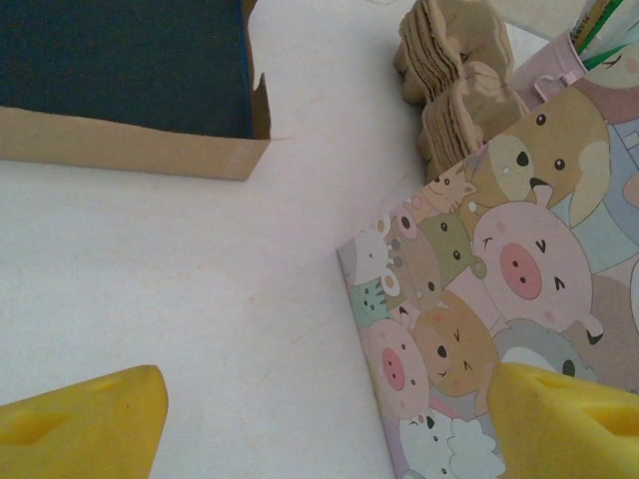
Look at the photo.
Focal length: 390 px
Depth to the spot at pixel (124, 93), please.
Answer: 0.272 meters
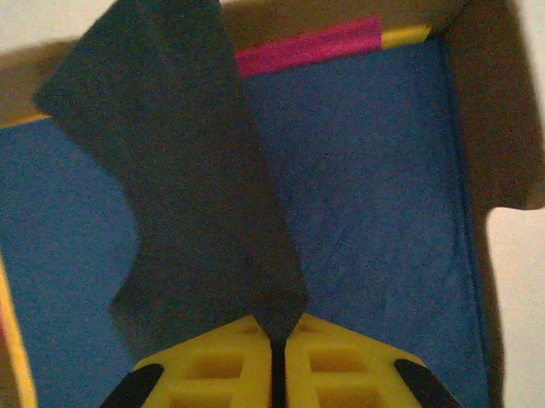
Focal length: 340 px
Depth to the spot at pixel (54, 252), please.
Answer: 0.150 meters
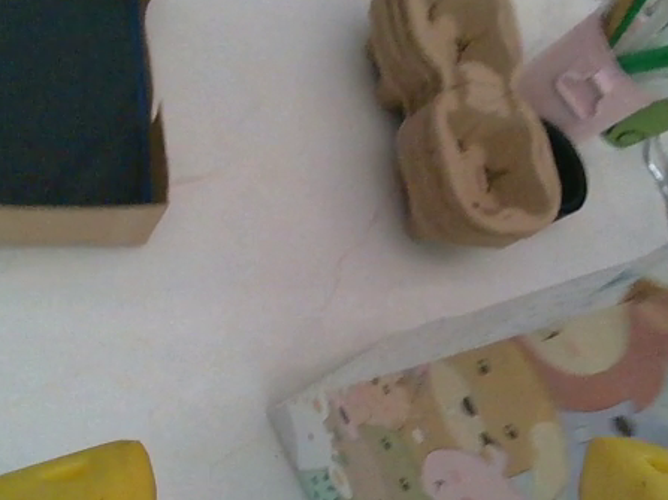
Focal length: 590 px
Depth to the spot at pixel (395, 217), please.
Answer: 0.438 meters
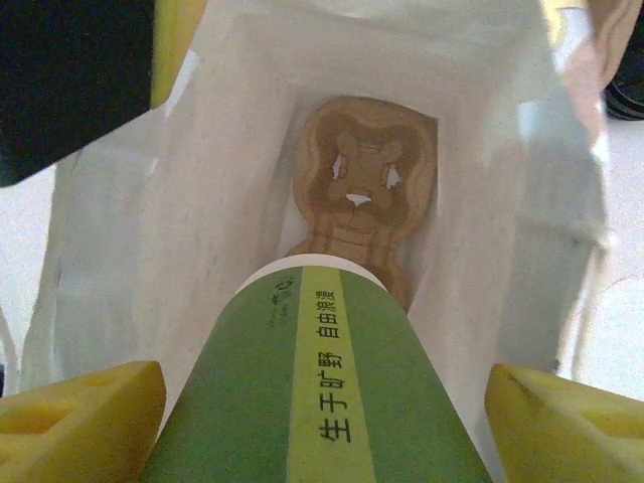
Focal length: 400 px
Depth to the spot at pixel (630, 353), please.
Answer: 0.354 meters
